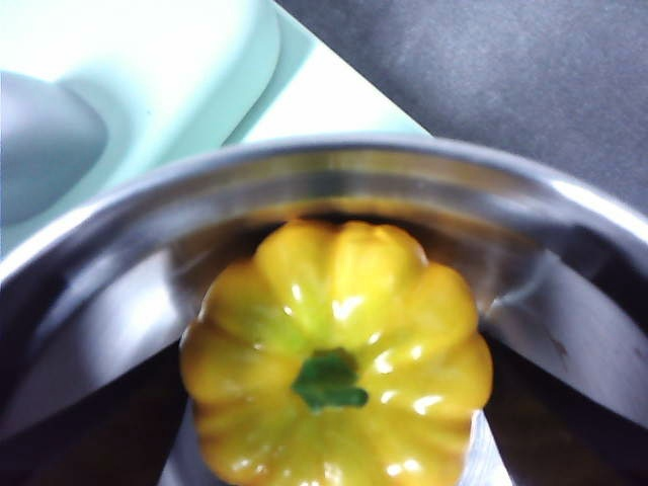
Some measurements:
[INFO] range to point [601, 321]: 12 cm
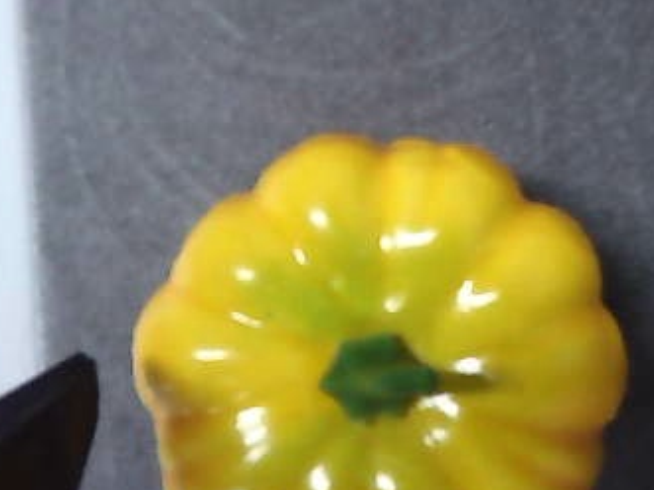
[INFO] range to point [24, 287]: 19 cm
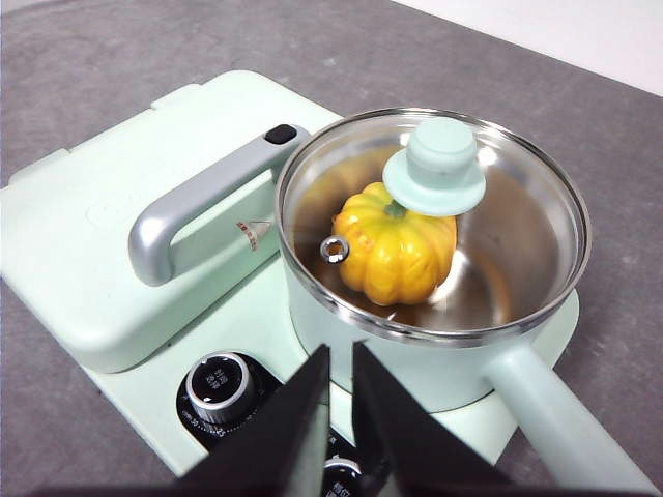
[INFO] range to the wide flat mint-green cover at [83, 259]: 28 cm
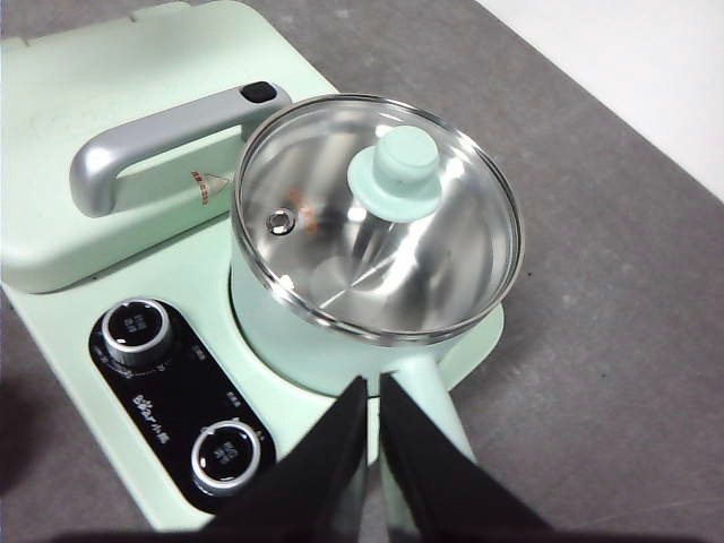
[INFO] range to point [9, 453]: 29 cm
